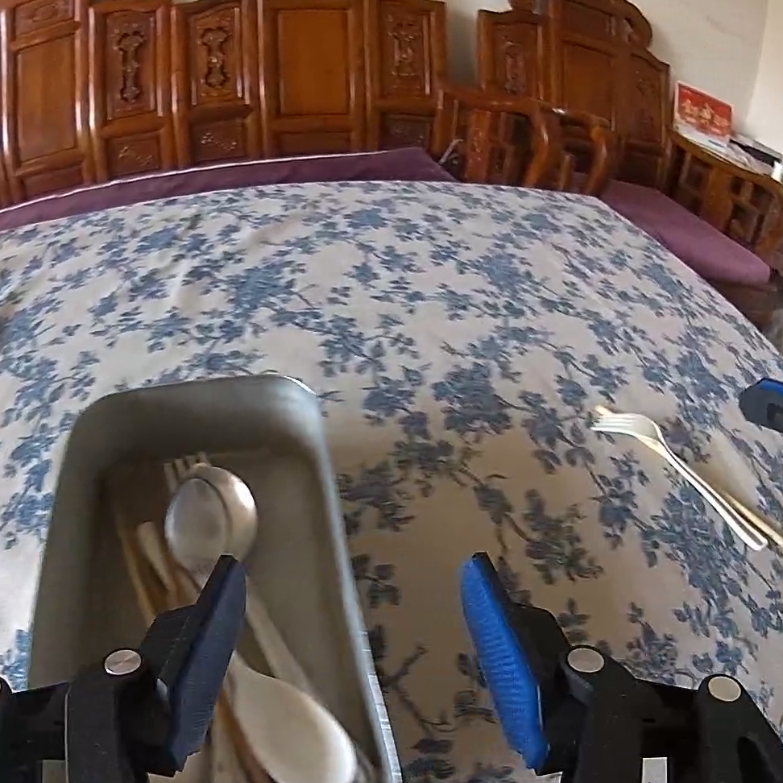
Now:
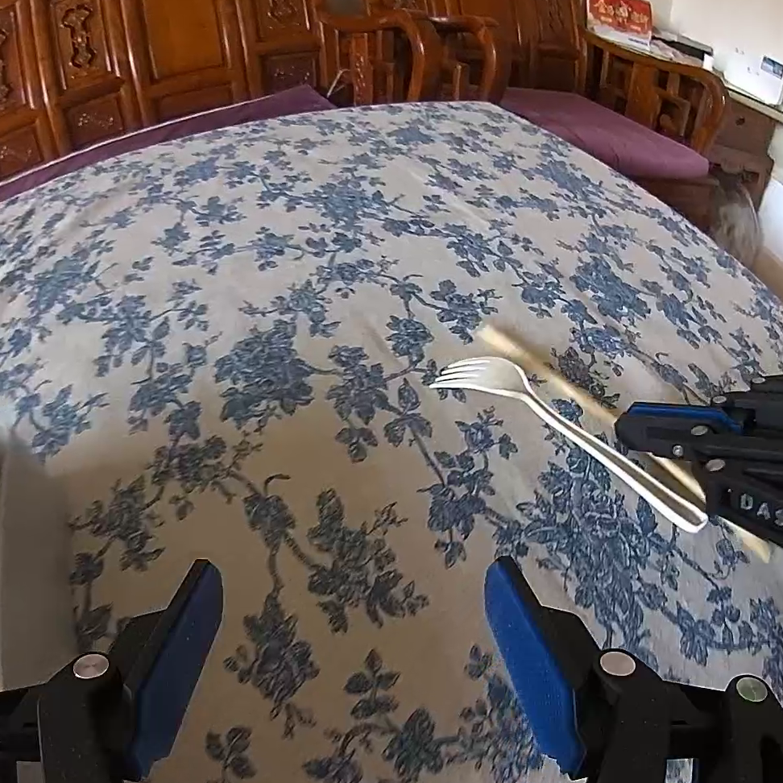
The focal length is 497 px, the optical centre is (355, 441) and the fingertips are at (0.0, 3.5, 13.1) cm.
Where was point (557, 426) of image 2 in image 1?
[675, 465]
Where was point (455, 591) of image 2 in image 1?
[618, 566]
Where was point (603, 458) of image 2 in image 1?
[704, 492]
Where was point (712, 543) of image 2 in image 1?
[769, 560]
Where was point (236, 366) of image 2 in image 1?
[450, 391]
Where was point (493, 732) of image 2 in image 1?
[645, 660]
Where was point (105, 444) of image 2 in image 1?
[346, 431]
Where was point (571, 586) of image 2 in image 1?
[686, 573]
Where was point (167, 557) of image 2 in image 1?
[418, 523]
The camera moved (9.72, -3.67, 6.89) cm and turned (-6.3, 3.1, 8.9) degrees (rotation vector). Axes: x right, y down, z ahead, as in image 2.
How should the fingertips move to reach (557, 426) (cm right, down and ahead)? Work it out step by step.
In image 1: (675, 465)
Lens distortion: too large to triangulate
Estimated depth ≈ 21.0 cm
Right of the camera ≈ 9.1 cm
Down from the camera ≈ -0.7 cm
From the fingertips = (right, down, depth) − fingertips = (9.1, -0.7, 21.0) − (0.0, 3.5, 13.1) = (9.1, -4.2, 7.9) cm
Between the fingers? no
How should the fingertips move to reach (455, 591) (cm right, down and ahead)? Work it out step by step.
In image 1: (618, 566)
Lens distortion: too large to triangulate
Estimated depth ≈ 17.6 cm
Right of the camera ≈ 3.7 cm
Down from the camera ≈ 5.6 cm
From the fingertips = (right, down, depth) − fingertips = (3.7, 5.6, 17.6) − (0.0, 3.5, 13.1) = (3.7, 2.1, 4.5) cm
Between the fingers? no
